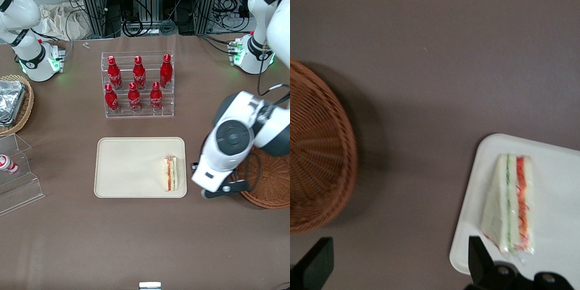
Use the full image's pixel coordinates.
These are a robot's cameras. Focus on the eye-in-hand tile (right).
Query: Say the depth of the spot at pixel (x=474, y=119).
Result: 37.4 cm
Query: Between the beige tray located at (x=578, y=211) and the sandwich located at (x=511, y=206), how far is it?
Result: 11.6 cm
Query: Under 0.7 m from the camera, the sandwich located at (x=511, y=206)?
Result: yes
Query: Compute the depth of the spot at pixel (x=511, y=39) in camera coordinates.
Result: 34.5 cm
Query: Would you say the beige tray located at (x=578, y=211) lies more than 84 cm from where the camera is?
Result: no
